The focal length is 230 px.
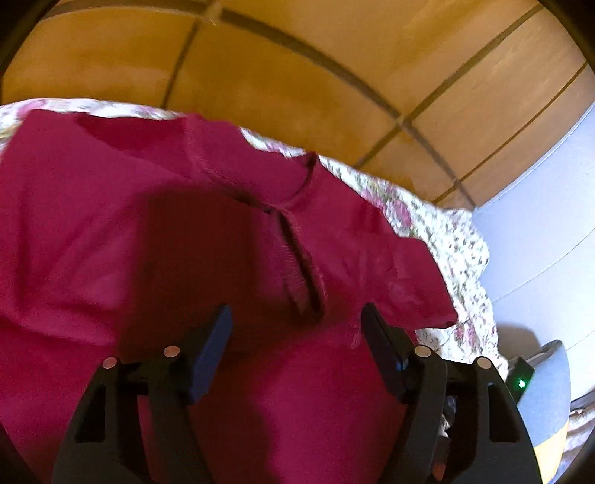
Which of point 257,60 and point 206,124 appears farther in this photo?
point 257,60

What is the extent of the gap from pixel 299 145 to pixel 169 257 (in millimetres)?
349

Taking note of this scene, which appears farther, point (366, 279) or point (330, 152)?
point (330, 152)

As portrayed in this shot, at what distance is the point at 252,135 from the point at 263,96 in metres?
0.069

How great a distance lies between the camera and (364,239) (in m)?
0.264

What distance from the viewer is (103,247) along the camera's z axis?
104 millimetres

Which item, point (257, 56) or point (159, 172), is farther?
point (257, 56)

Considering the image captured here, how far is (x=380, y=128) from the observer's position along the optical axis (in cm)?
39.4

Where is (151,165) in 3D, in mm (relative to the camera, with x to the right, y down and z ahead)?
(-118, -66, 148)

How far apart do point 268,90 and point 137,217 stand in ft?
0.921

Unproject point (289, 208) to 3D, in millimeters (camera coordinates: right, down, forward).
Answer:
(-8, -38, 221)

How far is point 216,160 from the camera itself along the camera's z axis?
19.0cm

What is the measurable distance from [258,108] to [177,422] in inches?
15.11

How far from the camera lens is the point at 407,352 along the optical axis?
0.072m

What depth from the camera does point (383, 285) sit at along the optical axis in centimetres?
24.6

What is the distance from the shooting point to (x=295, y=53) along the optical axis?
9.35 inches

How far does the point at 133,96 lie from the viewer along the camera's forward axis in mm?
216

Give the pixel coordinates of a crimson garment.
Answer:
(111, 242)
